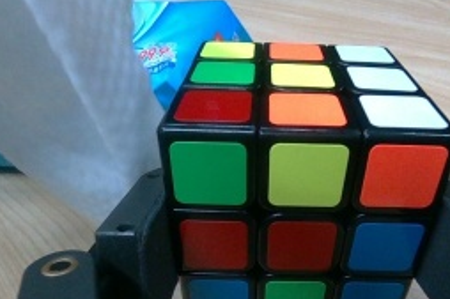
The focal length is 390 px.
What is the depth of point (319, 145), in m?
0.07
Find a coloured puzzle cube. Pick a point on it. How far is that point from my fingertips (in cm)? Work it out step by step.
Where the fingertips would meet: at (284, 206), depth ≈ 11.2 cm
Coloured puzzle cube: at (310, 142), depth ≈ 7.4 cm
Forward = object depth - fingertip depth = 7.4 - 11.2 = -3.8 cm
Right of the fingertips ≈ 0.2 cm
Down from the fingertips ≈ -1.5 cm
Distance = √(forward² + right² + down²) = √((-3.8)² + 0.2² + (-1.5)²) = 4.1 cm
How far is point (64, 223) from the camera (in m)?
0.21
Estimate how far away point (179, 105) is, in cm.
8.0
